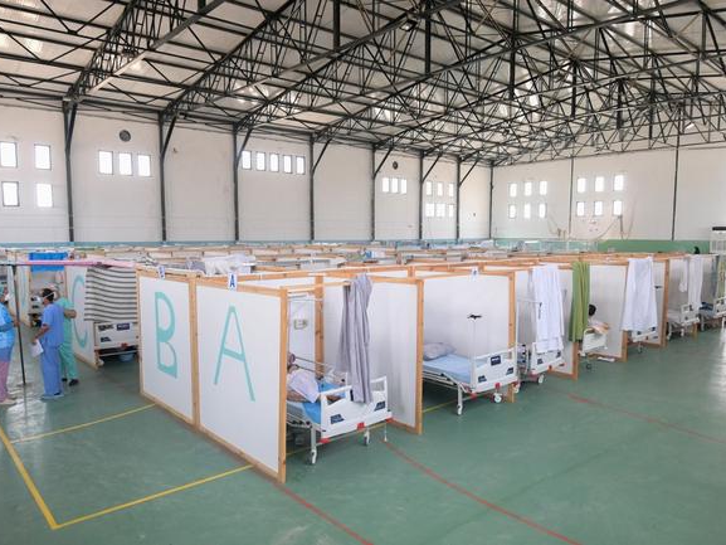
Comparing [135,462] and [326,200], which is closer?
[135,462]

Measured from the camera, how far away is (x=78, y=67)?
62.2 ft

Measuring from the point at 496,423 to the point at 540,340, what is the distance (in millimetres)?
1940

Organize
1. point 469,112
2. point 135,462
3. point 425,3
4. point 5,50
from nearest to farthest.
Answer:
1. point 135,462
2. point 425,3
3. point 5,50
4. point 469,112

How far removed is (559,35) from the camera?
13.6 m

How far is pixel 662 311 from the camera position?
12.3m

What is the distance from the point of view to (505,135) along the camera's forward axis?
3291cm

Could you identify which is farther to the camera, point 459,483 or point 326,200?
point 326,200

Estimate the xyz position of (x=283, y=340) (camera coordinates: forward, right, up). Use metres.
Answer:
(5.18, -0.84, -0.72)

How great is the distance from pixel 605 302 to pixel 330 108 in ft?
62.4

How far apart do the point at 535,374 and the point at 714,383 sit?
3691mm

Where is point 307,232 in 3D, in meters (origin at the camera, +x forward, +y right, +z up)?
(29.93, -3.37, 2.45)

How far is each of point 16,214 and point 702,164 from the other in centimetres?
3718

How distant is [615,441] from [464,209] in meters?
34.2

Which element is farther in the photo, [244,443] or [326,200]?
[326,200]

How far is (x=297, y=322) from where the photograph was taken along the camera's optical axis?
712cm

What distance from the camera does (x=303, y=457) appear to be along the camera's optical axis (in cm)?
603

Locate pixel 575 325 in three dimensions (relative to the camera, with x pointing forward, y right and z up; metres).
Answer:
(9.18, 3.99, -0.99)

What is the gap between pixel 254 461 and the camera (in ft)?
18.9

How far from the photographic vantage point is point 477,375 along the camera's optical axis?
7341 mm

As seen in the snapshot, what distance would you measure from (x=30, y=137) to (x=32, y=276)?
930cm

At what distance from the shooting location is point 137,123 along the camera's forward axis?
23.7 metres

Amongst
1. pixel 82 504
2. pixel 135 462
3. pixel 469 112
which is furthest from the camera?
pixel 469 112
